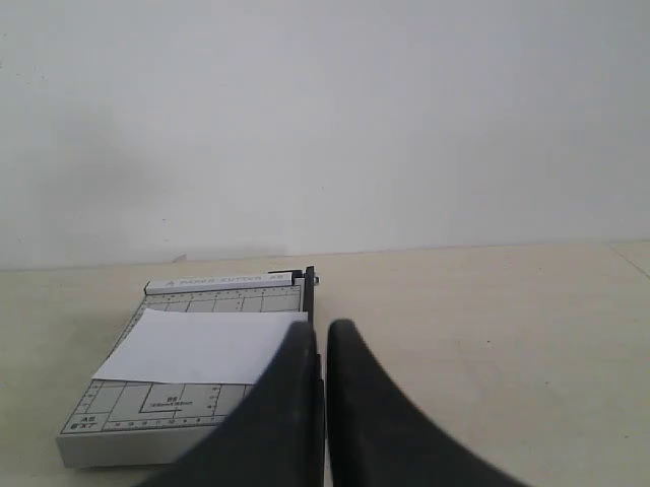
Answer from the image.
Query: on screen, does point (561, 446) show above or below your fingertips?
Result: below
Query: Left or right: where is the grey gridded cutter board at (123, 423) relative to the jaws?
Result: left
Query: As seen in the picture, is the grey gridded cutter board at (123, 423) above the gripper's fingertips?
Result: no
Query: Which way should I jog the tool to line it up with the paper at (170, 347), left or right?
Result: left
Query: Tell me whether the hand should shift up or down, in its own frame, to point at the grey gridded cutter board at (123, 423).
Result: down
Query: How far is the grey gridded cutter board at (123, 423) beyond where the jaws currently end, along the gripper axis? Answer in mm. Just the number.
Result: 200
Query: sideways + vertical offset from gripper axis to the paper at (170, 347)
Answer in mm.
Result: 137 to the left and 199 down
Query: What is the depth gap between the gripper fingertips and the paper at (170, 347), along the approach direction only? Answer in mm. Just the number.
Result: 295
